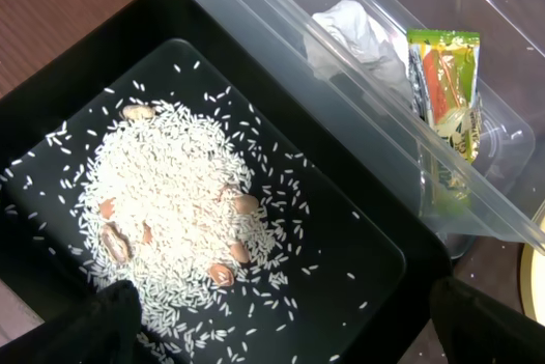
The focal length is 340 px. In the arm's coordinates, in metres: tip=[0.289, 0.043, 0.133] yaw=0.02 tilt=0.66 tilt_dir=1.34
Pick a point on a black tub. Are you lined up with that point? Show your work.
Black tub: pixel (380, 246)
Spot straight below the gripper: (242, 263)
Offset right in the image ≈ 0.100 m
Offset up in the image ≈ 0.012 m
Image right, in the arm's axes = (cos(yaw), sin(yaw)) = (cos(0.02), sin(0.02)) = (1.000, 0.020)
Image up, in the arm's axes = (-sin(yaw), cos(yaw)) = (-0.020, 1.000)
Move = offset right × image right + offset up × image up = 0.100 × (1.000, 0.020) + 0.012 × (-0.020, 1.000) = (0.100, 0.014) m
New position = tip + move = (0.289, 0.043) + (0.100, 0.014) = (0.389, 0.057) m
Distance to move = √(0.100² + 0.014²) = 0.101 m
Lined up (within 0.02 m)? 0.101 ≥ 0.02, so no
